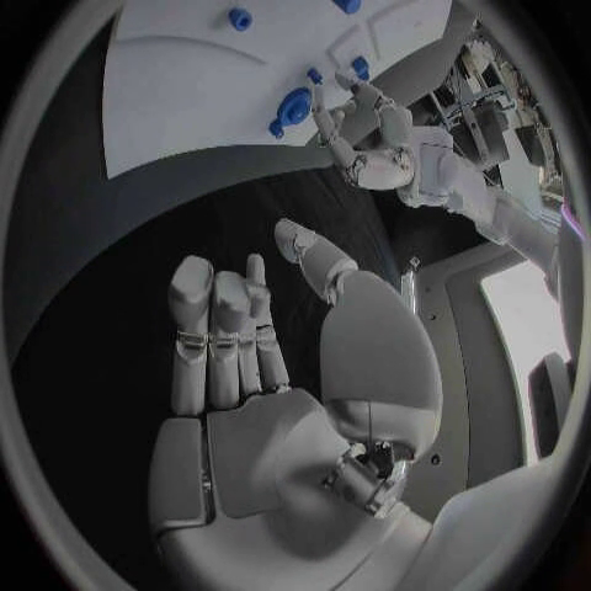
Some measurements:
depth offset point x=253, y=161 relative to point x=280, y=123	3.5 inches
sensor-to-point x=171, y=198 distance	8.0 inches
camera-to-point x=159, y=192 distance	6.7 inches
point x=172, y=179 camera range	6.8 inches
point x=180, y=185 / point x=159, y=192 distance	1.4 inches
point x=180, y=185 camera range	7.7 inches
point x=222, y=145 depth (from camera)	7.4 inches
